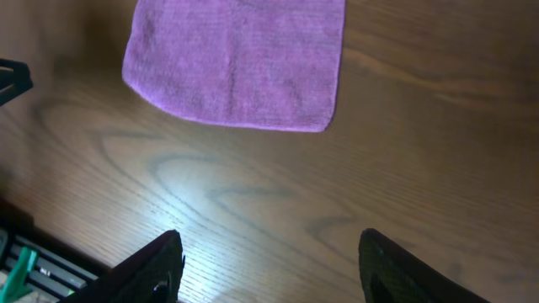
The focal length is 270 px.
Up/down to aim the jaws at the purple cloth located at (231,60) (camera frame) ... Up
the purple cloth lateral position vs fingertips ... 5.0 centimeters to the left
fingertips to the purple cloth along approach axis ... 31.1 centimeters
